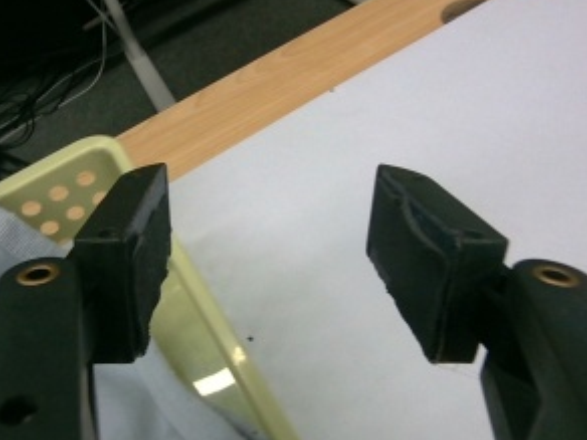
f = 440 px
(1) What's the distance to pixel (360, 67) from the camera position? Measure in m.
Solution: 0.356 m
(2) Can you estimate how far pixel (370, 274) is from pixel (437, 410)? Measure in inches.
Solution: 2.7 in
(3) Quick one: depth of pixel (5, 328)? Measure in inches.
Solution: 2.3 in
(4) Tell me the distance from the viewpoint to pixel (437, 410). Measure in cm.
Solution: 19.5 cm
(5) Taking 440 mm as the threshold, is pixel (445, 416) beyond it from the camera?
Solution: no
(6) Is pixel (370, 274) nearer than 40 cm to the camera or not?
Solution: yes
